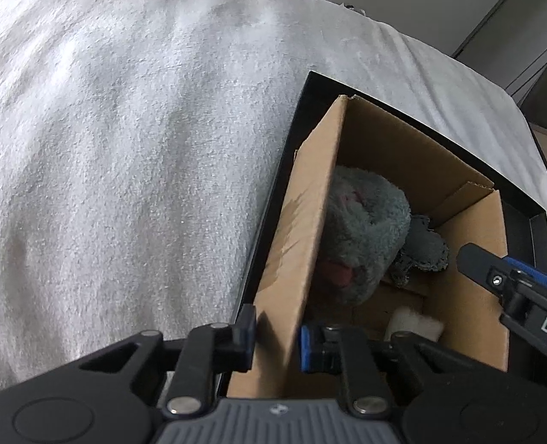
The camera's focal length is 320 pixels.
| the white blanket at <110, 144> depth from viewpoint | 22.5 cm |
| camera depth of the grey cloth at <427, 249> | 22.4 cm |
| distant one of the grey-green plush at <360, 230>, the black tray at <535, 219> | the black tray |
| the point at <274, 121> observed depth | 28.2 cm |
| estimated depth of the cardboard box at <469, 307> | 18.4 cm |
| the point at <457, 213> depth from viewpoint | 23.0 cm |
